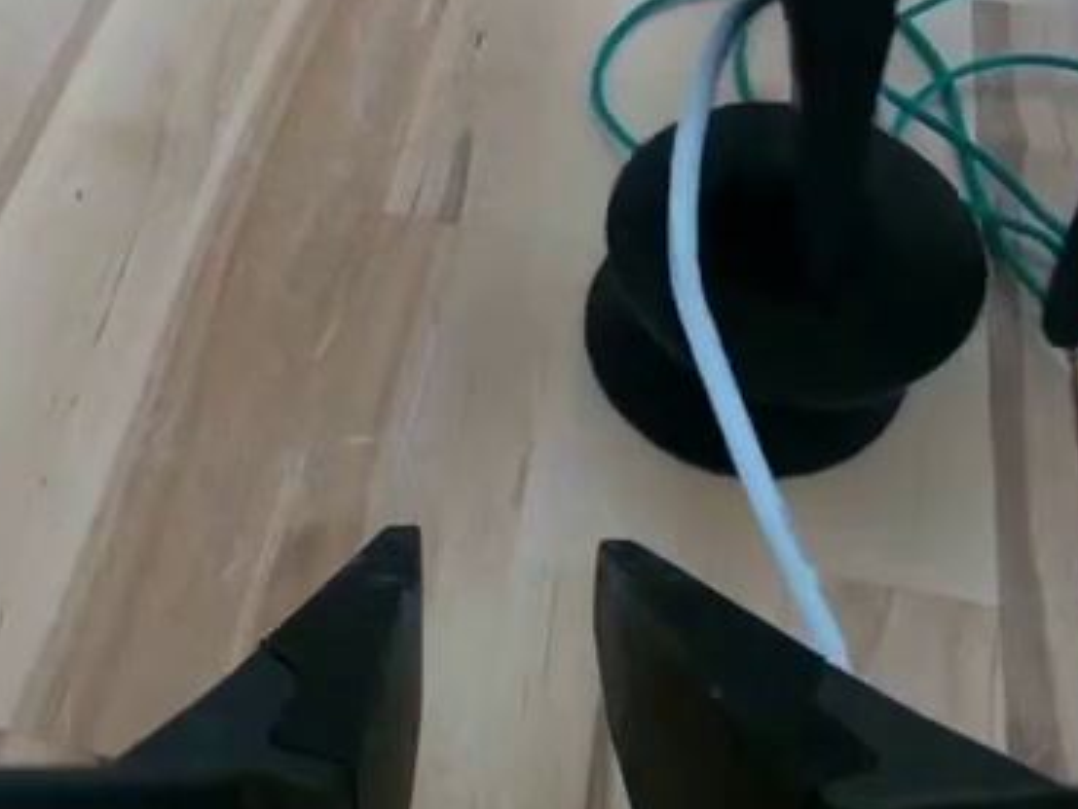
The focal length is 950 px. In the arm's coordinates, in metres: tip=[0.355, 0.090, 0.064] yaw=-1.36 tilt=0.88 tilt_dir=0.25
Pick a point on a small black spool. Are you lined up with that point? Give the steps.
Small black spool: at (834, 343)
Spot straight below the gripper: (504, 706)
Offset right in the picture ≈ 0.057 m
Offset up in the picture ≈ 0.051 m
Picture right, in the arm's axes = (cos(yaw), sin(yaw)) = (cos(-1.36), sin(-1.36)) = (0.209, -0.978)
Picture up, in the arm's axes = (-sin(yaw), cos(yaw)) = (0.978, 0.209)
Move = offset right · picture right + offset up · picture up = 0.057 · (0.209, -0.978) + 0.051 · (0.978, 0.209) = (0.062, -0.045) m
Goal = tip + move = (0.355, 0.090) + (0.062, -0.045) = (0.417, 0.045) m
Length of the move = √(0.062² + (-0.045)²) = 0.077 m
Lined up (within 0.02 m)? 0.077 ≥ 0.02, so no
